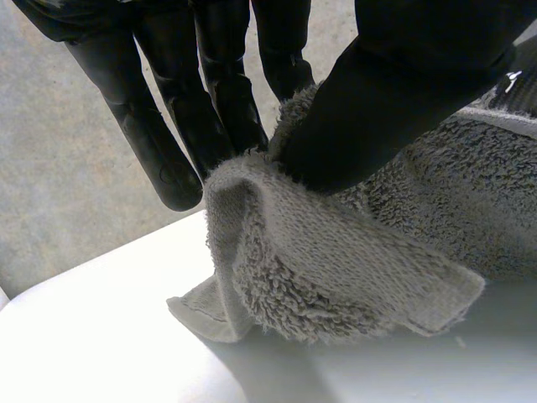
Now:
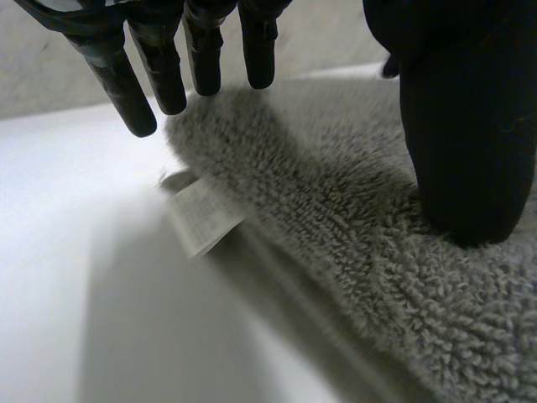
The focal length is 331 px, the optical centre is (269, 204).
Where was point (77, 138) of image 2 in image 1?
[193, 241]
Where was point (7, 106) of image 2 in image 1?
[137, 228]
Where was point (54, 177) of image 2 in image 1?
[190, 274]
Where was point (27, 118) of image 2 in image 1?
[151, 234]
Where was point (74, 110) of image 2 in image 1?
[181, 220]
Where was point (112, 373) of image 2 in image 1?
out of view
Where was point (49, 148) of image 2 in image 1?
[177, 253]
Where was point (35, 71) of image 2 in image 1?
[153, 199]
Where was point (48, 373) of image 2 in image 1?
out of view
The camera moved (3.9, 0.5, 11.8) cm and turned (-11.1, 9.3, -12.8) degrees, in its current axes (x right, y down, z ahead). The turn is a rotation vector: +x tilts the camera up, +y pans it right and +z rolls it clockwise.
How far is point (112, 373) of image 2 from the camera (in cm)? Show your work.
Match in image 1: out of view, so can't triangulate
Depth by eye: about 24.2 cm
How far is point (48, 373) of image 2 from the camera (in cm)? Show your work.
Match in image 1: out of view, so can't triangulate
Depth by eye: about 23.8 cm
